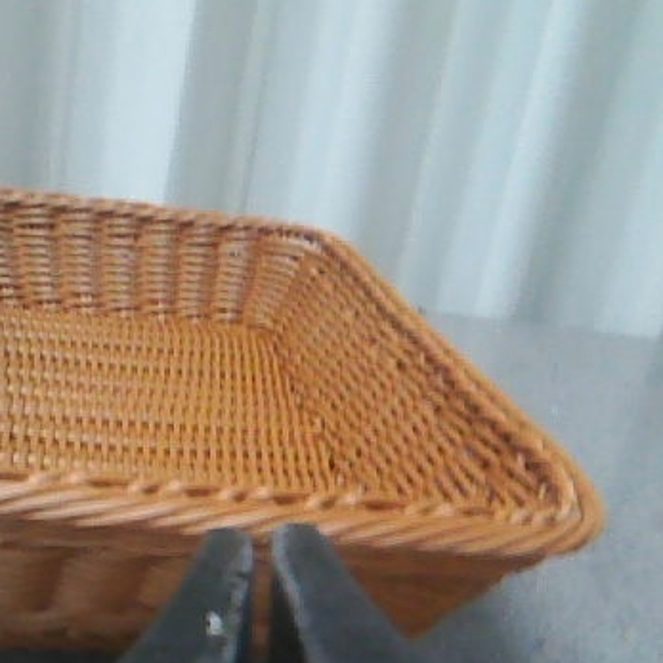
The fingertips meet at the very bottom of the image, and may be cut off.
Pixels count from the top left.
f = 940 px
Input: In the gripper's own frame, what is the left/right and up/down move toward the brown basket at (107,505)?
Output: 1.2 in to the left, 1.1 in down
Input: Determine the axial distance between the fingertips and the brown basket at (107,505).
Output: Approx. 3.3 in
